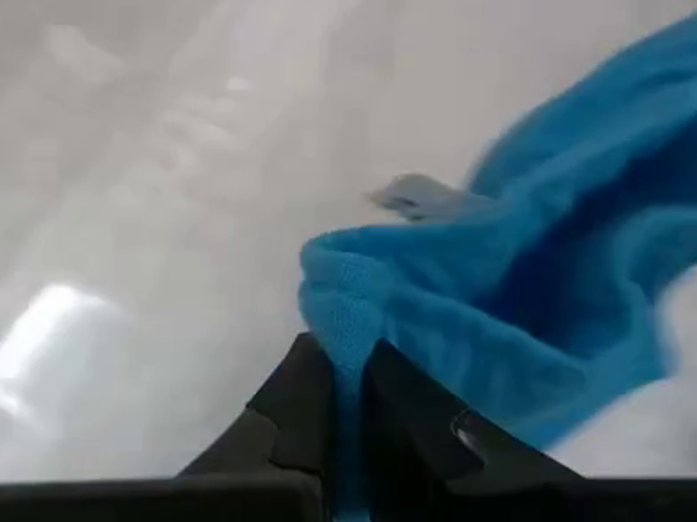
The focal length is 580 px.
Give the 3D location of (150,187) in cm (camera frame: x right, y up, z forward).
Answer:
(-9.9, 3.7, 27.8)

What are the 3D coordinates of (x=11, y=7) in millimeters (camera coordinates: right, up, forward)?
(-172, 130, 278)

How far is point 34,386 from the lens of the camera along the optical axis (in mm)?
237

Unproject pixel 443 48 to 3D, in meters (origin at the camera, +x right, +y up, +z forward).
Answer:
(0.058, 0.132, 0.367)

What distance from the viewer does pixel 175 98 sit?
0.969 feet

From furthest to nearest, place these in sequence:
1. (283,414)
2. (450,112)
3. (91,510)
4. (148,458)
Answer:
(450,112) > (148,458) > (283,414) > (91,510)

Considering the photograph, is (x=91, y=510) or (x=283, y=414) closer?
(x=91, y=510)

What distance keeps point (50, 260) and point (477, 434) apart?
9.41 inches

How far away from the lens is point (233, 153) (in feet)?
0.98

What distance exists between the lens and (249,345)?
275mm

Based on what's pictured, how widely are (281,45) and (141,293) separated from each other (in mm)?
164

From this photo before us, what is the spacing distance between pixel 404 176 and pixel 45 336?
205 millimetres

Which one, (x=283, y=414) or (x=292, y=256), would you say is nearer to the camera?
(x=283, y=414)

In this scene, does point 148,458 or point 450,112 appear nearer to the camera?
point 148,458

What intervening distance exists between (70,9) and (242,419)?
0.972 feet

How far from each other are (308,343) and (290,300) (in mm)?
188

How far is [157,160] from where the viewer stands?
283 mm

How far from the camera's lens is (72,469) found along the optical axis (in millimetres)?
234

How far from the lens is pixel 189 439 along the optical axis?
25.4cm

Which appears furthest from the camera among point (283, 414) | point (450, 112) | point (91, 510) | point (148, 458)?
point (450, 112)

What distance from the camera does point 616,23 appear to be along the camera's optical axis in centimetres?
42.6

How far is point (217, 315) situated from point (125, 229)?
0.06m

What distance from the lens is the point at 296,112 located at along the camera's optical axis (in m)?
0.32
